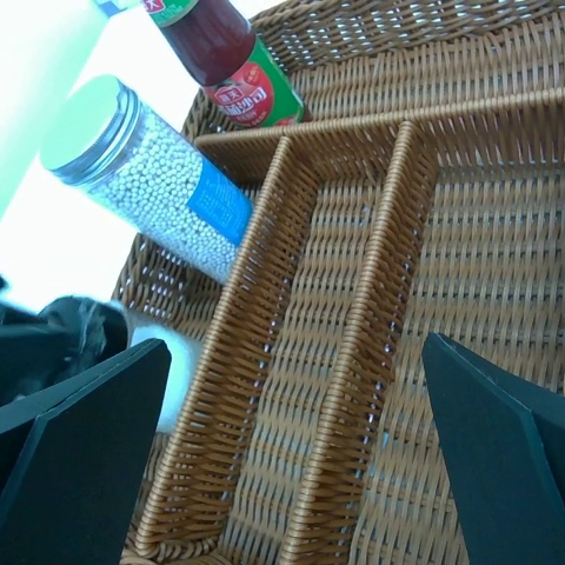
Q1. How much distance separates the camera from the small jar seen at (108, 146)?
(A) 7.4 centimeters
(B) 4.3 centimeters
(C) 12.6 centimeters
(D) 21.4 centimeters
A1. D

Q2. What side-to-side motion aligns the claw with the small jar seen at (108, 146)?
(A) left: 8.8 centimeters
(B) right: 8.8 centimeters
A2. A

